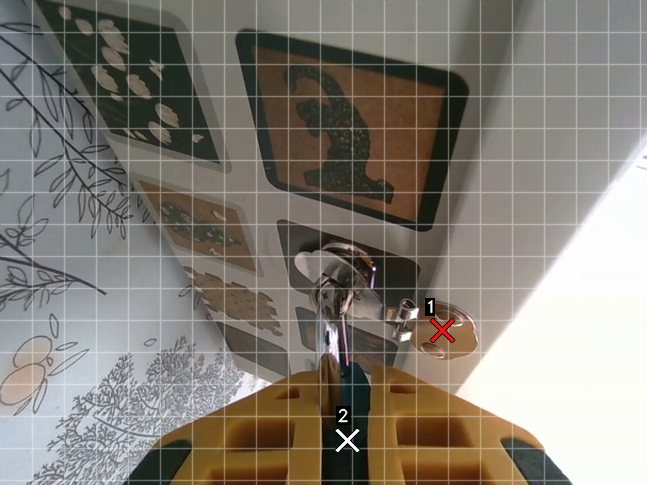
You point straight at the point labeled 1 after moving 1.9 cm to the right and 2.1 cm up.
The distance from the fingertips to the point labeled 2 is 2.7 cm.
